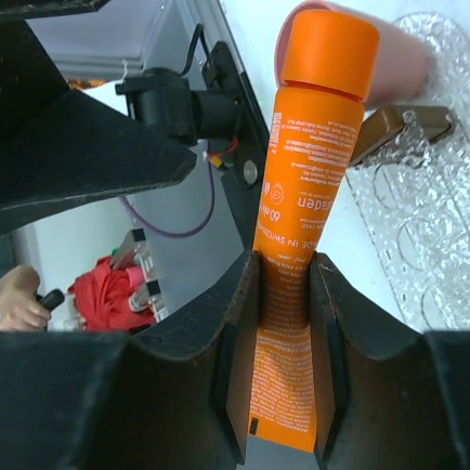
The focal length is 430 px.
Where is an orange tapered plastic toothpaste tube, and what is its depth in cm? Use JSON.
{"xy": [333, 47], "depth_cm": 12.2}
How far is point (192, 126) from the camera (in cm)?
49.5
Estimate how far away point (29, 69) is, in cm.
17.1
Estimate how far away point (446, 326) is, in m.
0.350
